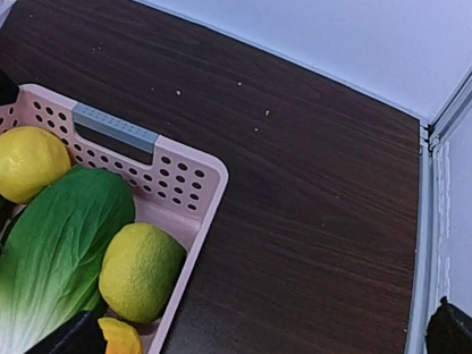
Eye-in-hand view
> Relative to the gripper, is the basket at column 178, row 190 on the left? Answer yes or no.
yes
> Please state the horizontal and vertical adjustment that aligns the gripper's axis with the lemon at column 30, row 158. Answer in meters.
Move 0.184m to the left and 0.040m down.
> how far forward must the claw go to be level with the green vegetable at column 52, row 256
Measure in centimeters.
I'd say 11.2cm.
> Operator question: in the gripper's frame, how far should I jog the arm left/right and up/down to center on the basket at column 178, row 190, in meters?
You'd move 0.073m to the left and 0.089m down.
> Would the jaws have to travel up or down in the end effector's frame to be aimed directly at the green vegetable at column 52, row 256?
Shift down.
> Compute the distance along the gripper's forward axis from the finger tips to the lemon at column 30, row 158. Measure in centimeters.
Around 17.2cm to go.
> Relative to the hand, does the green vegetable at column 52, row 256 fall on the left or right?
It's left for the green vegetable at column 52, row 256.
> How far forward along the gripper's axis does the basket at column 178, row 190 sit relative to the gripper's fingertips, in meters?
0.213m in the pointing direction.
